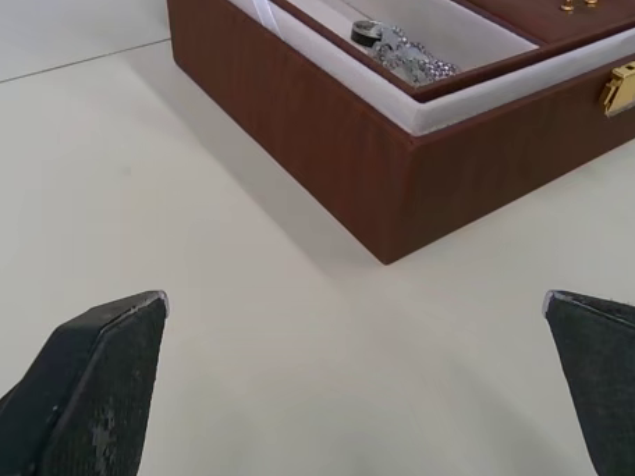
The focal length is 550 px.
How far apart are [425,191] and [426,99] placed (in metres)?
0.03

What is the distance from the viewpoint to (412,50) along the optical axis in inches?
8.83

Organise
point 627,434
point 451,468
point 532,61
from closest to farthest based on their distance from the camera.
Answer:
1. point 627,434
2. point 451,468
3. point 532,61

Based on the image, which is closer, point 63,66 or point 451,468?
point 451,468

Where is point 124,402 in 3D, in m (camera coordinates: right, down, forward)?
(-0.027, 0.024, 0.077)

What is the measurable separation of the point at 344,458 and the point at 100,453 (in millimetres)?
80

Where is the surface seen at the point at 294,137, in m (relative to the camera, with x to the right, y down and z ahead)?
(-0.008, -0.038, 0.208)

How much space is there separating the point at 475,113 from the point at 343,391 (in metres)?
0.09

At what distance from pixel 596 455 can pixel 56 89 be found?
26.0 cm

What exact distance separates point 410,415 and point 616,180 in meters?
0.16

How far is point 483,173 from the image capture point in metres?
0.19

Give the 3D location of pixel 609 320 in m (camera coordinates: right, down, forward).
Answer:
(0.044, 0.012, 0.081)

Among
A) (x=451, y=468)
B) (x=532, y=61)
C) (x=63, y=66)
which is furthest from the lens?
(x=63, y=66)

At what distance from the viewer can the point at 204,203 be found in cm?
20.9

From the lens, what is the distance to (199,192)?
8.39 inches

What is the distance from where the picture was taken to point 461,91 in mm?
162

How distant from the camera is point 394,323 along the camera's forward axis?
173mm

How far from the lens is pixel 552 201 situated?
226mm

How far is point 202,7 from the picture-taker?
23.3 centimetres

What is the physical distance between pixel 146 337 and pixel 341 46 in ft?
0.40

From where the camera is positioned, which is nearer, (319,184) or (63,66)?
(319,184)

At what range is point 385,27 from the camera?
0.765 ft

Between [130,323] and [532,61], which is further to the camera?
[532,61]
